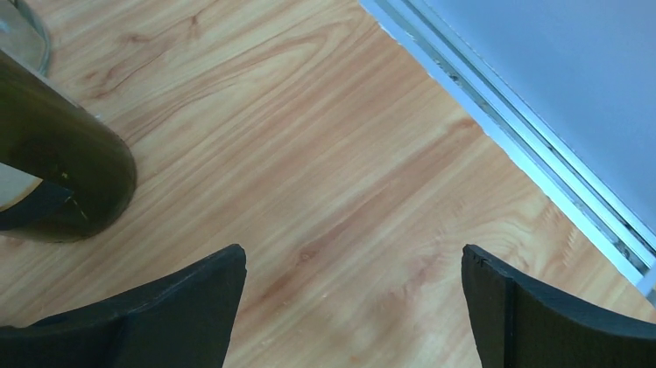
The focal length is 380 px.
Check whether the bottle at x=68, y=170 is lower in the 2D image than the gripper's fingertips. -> No
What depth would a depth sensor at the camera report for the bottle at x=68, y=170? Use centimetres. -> 16cm
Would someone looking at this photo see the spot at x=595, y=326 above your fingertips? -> No
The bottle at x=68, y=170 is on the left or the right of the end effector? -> Left
